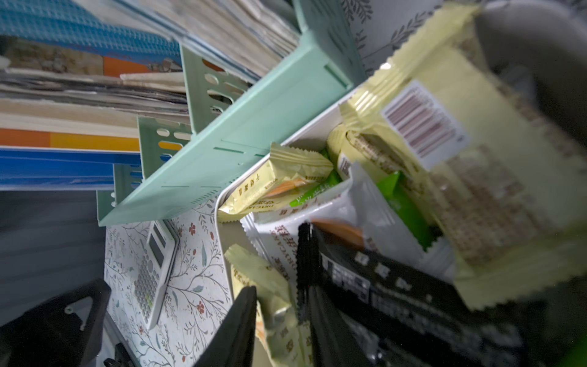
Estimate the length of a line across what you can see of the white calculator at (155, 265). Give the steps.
Actual span ≈ 16.0 cm
Edge pixels: (142, 315), (167, 222)
Apparent span = √((167 - 142)² + (315 - 222)²) = 96 px
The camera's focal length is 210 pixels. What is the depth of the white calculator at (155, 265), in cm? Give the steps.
Depth = focal length × actual span / apparent span = 210 × 16.0 / 96 = 35.0 cm
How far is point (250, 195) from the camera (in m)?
0.13
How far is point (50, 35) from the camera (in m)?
0.11
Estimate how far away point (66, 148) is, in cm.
17.6
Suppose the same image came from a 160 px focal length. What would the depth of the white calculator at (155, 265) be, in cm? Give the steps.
Depth = focal length × actual span / apparent span = 160 × 16.0 / 96 = 26.7 cm
